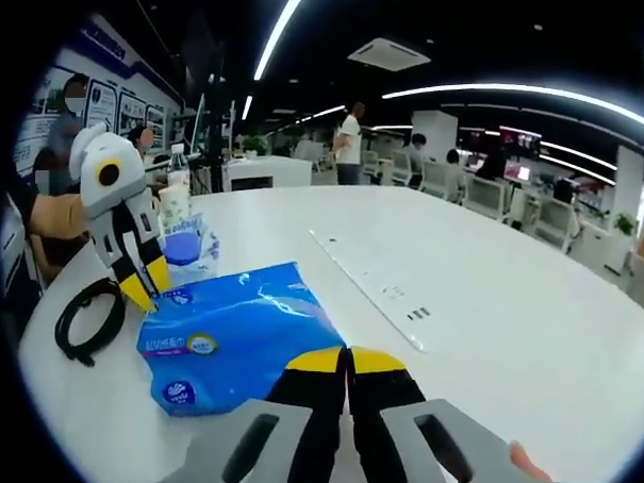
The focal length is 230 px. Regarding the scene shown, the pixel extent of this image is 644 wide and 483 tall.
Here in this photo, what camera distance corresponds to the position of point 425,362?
15.2 cm

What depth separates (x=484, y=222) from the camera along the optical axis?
553 mm

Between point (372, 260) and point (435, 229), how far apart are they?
0.781ft

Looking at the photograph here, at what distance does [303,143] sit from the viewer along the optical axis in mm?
2903

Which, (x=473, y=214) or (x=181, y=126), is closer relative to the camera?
(x=473, y=214)

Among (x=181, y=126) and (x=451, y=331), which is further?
(x=181, y=126)

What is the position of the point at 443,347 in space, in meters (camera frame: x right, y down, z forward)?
(0.107, 0.095, 0.164)

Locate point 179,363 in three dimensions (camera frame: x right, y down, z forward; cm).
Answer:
(-8.9, 7.2, 10.2)

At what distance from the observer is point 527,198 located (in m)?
1.778

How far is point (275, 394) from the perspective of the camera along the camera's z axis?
0.212 feet

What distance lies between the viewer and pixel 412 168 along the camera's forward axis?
11.397ft

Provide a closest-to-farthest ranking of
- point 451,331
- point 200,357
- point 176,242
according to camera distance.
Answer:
point 200,357 → point 451,331 → point 176,242

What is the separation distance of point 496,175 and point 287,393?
100.35 inches

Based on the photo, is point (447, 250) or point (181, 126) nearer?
point (447, 250)

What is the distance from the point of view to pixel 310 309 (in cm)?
12.4

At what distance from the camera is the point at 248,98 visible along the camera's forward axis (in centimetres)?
446.9

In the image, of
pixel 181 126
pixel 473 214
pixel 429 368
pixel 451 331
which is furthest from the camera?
pixel 181 126

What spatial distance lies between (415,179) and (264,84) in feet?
13.632

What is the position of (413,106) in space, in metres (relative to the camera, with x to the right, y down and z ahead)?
(2.059, -3.196, 4.273)

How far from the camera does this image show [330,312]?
0.703 ft

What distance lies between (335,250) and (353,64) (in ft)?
14.595

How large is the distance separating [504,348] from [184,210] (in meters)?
0.549

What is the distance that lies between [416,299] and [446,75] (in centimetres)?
451.2
